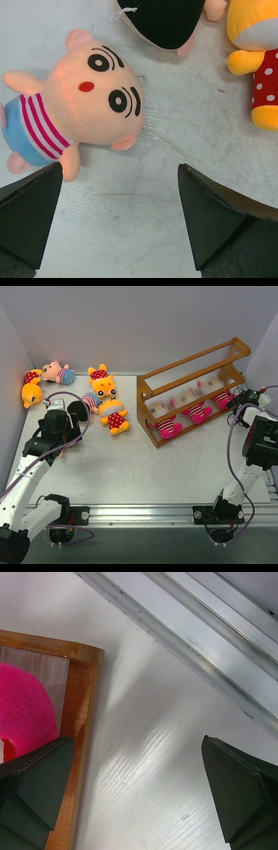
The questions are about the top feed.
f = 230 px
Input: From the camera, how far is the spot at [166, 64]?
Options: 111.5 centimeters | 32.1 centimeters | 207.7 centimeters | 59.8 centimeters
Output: 32.1 centimeters
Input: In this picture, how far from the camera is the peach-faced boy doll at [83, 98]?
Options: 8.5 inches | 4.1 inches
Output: 8.5 inches
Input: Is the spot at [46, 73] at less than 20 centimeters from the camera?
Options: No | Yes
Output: No
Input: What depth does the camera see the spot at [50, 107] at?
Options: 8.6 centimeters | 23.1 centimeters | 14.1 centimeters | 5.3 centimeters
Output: 23.1 centimeters
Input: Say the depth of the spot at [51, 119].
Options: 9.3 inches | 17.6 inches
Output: 9.3 inches
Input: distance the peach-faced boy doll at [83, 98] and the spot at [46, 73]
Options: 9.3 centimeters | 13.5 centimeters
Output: 13.5 centimeters
